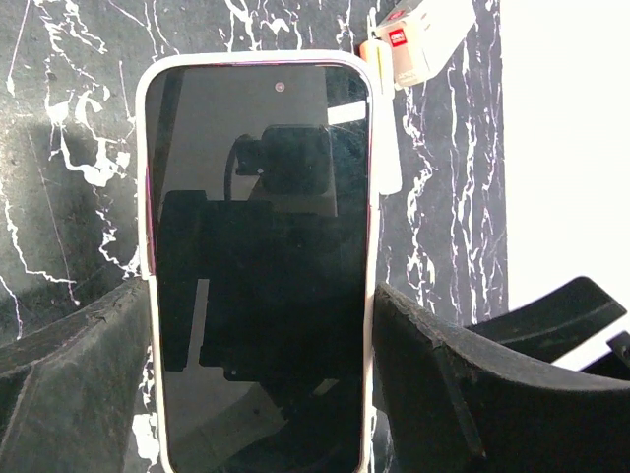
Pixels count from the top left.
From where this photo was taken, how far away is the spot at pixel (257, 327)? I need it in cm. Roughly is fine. 14 centimeters.
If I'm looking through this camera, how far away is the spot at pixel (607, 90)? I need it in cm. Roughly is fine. 53 centimeters.
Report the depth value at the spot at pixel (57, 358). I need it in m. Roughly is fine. 0.08 meters.
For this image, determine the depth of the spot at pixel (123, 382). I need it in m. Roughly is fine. 0.11 meters.
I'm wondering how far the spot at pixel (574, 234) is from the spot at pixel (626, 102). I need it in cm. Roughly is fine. 16 centimeters.
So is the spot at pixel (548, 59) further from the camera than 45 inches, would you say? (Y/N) N.
